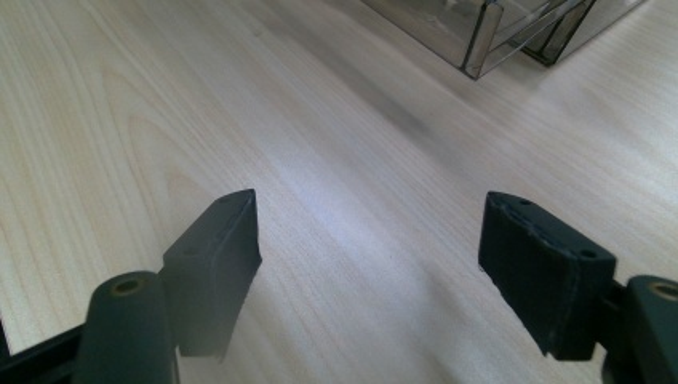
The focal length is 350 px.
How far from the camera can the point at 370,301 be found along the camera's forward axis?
0.121 metres

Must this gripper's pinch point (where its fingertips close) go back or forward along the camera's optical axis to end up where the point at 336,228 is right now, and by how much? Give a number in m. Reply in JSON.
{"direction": "forward", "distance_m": 0.023}

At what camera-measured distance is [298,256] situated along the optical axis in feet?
0.425

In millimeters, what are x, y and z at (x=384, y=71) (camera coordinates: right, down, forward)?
(24, -62, 180)

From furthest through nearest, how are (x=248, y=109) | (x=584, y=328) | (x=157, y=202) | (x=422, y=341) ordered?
(x=248, y=109) > (x=157, y=202) > (x=422, y=341) > (x=584, y=328)

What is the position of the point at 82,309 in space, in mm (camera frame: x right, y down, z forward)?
(-89, 41, 119)

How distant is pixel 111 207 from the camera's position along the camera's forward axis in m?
0.140

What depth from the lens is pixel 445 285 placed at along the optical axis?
0.124m

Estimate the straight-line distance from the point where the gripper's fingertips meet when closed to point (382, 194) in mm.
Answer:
32

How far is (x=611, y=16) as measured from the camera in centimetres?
18.7

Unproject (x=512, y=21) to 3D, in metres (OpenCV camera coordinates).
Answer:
(0.061, -0.060, 0.121)

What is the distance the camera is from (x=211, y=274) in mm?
66

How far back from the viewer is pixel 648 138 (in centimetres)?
15.8

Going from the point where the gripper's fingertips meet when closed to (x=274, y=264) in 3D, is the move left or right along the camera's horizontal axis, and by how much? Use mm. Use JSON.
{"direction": "left", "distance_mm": 32}

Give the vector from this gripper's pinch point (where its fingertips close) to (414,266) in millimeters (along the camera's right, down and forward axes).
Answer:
(19, 21, 15)

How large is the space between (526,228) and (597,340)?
2.5 centimetres

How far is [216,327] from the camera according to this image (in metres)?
0.069

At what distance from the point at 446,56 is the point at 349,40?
7.4 cm

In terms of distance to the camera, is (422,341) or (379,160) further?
(379,160)

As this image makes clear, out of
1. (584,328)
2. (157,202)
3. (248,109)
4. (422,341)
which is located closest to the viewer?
(584,328)

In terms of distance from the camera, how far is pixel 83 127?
0.161m

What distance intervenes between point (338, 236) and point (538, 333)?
0.074m

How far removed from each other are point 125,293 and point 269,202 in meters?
0.081

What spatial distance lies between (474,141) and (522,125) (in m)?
0.026

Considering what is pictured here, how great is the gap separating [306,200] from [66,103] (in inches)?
5.20

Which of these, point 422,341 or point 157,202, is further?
point 157,202

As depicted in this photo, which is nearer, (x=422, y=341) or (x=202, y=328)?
(x=202, y=328)
